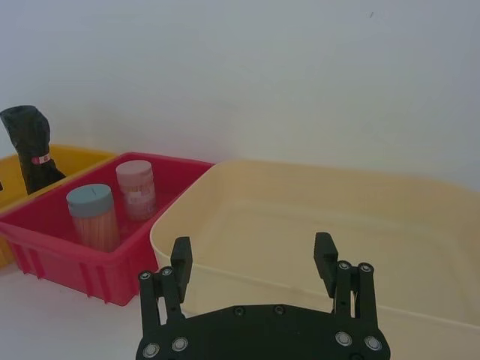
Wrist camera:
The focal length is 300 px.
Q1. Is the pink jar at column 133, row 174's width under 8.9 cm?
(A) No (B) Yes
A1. B

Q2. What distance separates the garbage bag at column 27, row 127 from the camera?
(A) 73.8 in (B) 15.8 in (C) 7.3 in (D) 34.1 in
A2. B

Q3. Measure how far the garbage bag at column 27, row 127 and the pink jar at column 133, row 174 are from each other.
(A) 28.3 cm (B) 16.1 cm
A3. B

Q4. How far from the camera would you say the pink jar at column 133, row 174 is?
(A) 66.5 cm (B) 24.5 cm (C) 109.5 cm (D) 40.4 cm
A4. D

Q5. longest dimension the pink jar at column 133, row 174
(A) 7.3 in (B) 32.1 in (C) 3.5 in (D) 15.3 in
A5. C

